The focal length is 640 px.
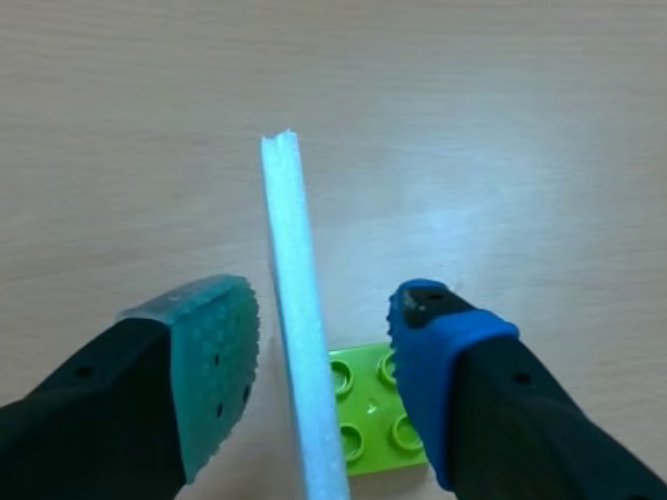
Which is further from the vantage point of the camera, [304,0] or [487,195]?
[304,0]

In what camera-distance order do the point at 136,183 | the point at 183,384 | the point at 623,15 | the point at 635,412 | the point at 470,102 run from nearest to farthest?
the point at 183,384 < the point at 635,412 < the point at 136,183 < the point at 470,102 < the point at 623,15

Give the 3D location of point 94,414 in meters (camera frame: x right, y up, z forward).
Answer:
(-0.029, -0.020, 0.080)

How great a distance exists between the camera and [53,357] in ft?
0.618

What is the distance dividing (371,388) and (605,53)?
167mm

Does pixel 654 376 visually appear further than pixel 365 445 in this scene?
Yes

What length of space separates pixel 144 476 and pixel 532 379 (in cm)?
5.7

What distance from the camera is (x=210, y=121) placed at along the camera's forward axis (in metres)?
0.223

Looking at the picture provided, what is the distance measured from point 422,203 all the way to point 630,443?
0.330ft

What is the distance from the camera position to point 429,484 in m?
0.179

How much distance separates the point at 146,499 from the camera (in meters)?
0.093

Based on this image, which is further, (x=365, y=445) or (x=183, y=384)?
(x=365, y=445)

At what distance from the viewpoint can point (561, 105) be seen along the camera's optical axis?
0.235 m

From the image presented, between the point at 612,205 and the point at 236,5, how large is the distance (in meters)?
0.155

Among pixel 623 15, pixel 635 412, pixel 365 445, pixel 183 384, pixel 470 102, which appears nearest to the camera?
pixel 183 384

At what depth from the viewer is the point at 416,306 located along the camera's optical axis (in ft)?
0.356

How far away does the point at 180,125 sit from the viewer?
0.727 feet

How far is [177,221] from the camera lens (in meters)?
0.208

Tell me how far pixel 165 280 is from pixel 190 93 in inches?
2.69

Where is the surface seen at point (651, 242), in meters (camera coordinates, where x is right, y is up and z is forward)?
(0.110, 0.003, 0.214)

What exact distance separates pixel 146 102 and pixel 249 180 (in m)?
0.046

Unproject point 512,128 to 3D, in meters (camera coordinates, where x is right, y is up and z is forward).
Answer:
(0.065, 0.044, 0.229)

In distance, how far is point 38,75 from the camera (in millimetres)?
226
